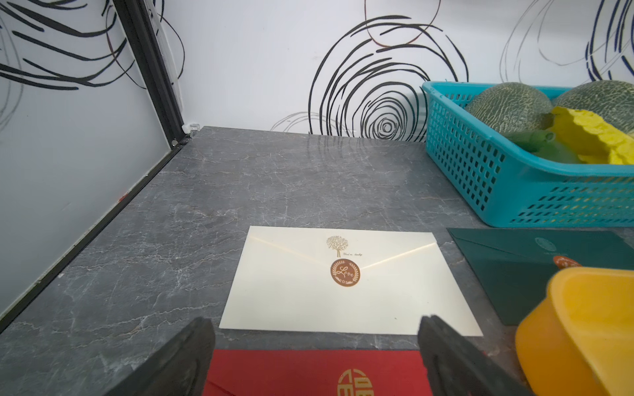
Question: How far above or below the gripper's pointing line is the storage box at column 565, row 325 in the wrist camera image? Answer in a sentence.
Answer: It's 37 mm down.

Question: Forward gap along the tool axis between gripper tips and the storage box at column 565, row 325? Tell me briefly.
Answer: 25 mm.

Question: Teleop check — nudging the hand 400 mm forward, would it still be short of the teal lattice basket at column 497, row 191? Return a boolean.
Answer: false

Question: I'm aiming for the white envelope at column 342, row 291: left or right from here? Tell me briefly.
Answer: The white envelope at column 342, row 291? right.

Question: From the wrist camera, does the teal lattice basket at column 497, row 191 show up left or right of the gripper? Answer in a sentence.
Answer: I'm going with right.

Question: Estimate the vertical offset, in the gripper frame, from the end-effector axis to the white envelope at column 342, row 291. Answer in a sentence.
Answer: You'd move 79 mm down.

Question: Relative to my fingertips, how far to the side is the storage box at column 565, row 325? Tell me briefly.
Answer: Probably 153 mm to the right.

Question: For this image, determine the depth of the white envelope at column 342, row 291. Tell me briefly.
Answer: 210 mm, roughly.

